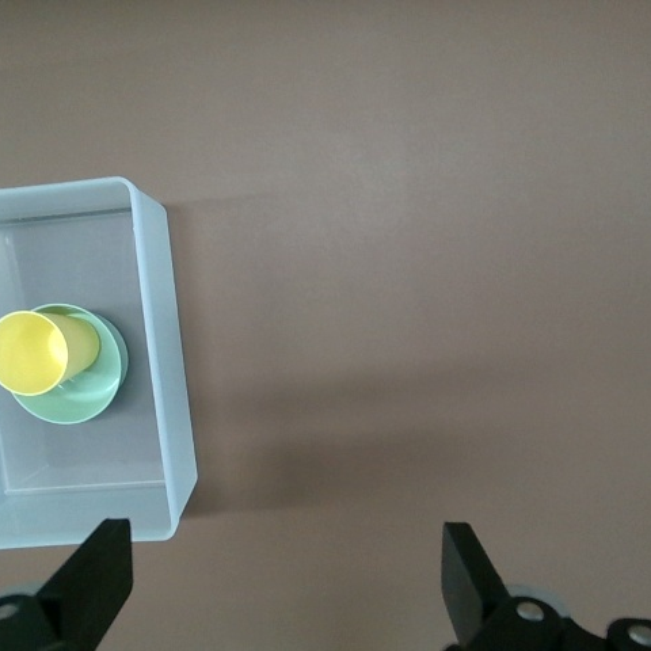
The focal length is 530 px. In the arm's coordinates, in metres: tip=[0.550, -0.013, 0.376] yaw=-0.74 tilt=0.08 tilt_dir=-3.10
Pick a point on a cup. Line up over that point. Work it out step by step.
Cup: pixel (37, 351)
Going straight down, the gripper lands at: (334, 337)
Gap right in the picture ≈ -0.277 m
Gap up in the picture ≈ 0.001 m
Picture right, in the arm's axes = (cos(yaw), sin(yaw)) = (cos(-0.74), sin(-0.74)) = (0.738, -0.674)
Picture up, in the arm's axes = (-sin(yaw), cos(yaw)) = (0.674, 0.738)
Move = gap right × picture right + gap up × picture up = -0.277 × (0.738, -0.674) + 0.001 × (0.674, 0.738) = (-0.204, 0.187) m
New position = tip + move = (0.550, -0.013) + (-0.204, 0.187) = (0.346, 0.174) m
Distance to move = √((-0.204)² + 0.187²) = 0.277 m
Lined up to begin with (within 0.02 m)? 0.277 ≥ 0.02, so no
